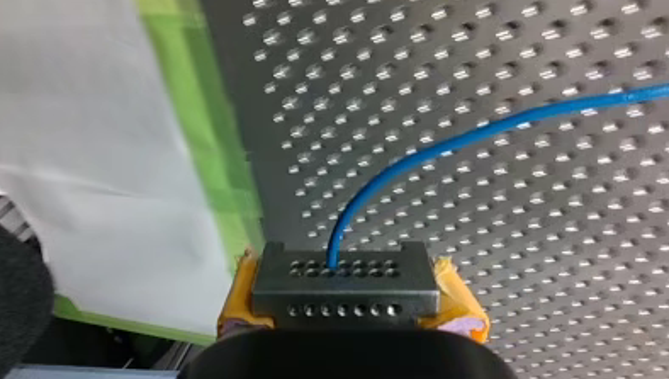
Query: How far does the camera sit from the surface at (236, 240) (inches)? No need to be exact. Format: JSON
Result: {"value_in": 16}
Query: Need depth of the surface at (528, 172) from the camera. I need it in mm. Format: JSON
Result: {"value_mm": 286}
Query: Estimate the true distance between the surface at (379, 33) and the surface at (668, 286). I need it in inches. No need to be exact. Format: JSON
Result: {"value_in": 9}
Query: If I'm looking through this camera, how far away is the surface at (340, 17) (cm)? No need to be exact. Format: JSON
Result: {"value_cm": 26}
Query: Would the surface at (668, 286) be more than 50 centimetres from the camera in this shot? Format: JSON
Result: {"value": false}
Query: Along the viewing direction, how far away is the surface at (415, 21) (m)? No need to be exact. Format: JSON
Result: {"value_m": 0.25}
